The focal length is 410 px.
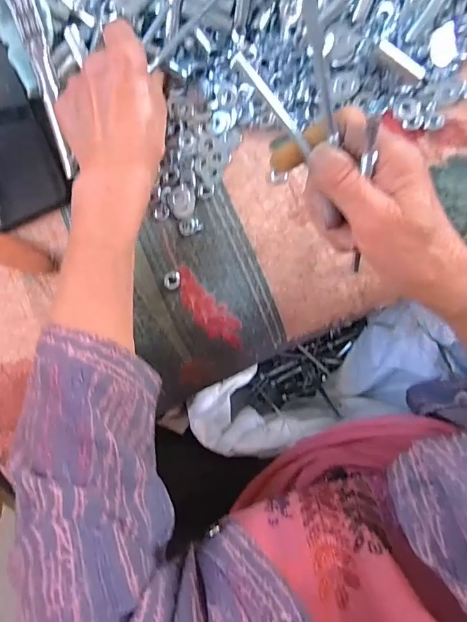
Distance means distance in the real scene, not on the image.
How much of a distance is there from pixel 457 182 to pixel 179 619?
0.344 meters

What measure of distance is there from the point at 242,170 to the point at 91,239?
0.150m

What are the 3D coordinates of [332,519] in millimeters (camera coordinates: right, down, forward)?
(59, 131, 287)

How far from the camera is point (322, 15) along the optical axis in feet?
1.026

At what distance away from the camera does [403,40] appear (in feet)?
1.042

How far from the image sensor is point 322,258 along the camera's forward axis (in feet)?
1.124

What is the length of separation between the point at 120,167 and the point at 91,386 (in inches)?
5.85

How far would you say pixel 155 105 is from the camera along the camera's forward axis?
0.926ft

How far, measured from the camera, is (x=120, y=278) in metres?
0.274

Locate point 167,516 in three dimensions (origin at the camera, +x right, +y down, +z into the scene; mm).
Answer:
(-46, 132, 275)

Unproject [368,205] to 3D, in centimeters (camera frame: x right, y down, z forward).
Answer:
(7.5, -6.2, 24.8)

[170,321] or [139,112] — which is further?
[170,321]

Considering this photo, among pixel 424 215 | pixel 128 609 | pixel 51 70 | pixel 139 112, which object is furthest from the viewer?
pixel 51 70

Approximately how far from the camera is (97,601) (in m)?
0.197

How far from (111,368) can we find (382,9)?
0.328 metres

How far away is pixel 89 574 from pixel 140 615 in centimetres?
3.2

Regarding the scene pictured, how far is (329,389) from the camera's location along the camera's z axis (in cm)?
57.3

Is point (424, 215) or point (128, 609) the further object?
point (424, 215)

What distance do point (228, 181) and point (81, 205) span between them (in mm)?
132

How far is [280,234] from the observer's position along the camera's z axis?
34.7cm

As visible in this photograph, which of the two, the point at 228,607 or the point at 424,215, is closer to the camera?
the point at 228,607

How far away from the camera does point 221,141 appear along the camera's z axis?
0.343 meters

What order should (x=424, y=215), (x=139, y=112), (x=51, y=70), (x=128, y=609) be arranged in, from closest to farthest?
(x=128, y=609), (x=424, y=215), (x=139, y=112), (x=51, y=70)
